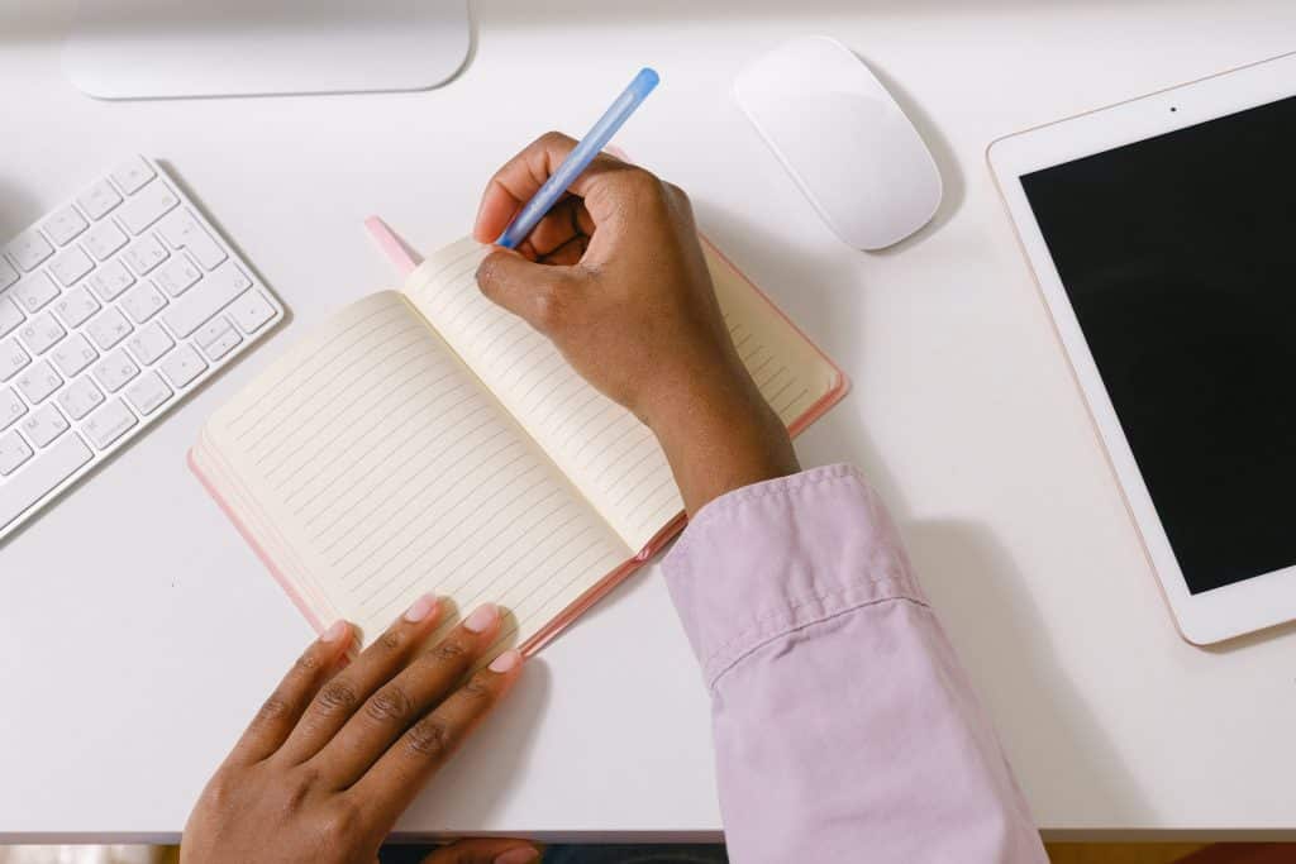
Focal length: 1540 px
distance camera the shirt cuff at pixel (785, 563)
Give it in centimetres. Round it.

The camera is 64 centimetres from the shirt cuff at pixel (785, 563).

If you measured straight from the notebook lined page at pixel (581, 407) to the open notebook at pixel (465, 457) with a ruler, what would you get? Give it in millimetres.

roughly 59 millimetres

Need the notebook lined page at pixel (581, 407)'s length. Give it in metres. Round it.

0.19 metres or so.

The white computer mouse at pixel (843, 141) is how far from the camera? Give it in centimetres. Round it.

Estimated at 76 centimetres.

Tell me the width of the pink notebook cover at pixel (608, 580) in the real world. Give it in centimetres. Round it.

Somewhere near 28 centimetres.

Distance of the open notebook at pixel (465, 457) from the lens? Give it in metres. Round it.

Maybe 0.70 metres.

